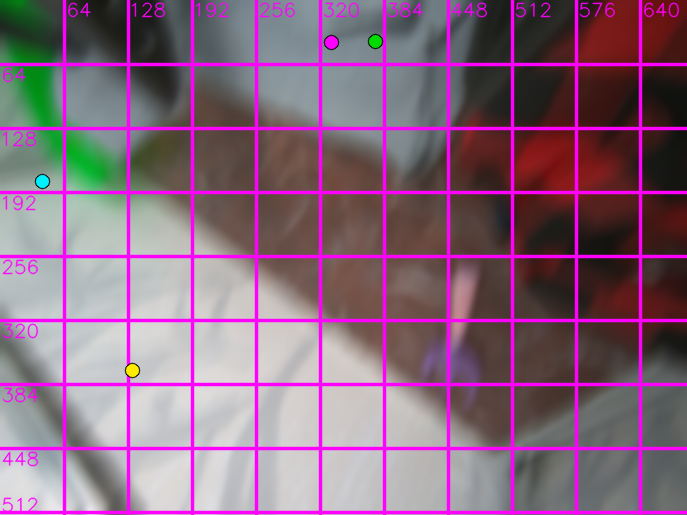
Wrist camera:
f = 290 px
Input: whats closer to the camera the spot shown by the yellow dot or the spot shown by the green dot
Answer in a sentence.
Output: Comparing how far the spot shown by the yellow dot and the spot shown by the green dot are from the camera, the nearer is the spot shown by the green dot.
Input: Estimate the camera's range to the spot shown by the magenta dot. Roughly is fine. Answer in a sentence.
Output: The picture puts the spot shown by the magenta dot at a depth of 303 millimetres.
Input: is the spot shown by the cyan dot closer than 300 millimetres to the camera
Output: no
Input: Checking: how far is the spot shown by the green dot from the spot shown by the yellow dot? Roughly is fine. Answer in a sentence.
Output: The actual distance between the spot shown by the green dot and the spot shown by the yellow dot is close to 545 millimetres.
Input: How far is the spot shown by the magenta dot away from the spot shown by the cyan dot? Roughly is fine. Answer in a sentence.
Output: As the crow flies, the spot shown by the magenta dot to the spot shown by the cyan dot is 831 millimetres.
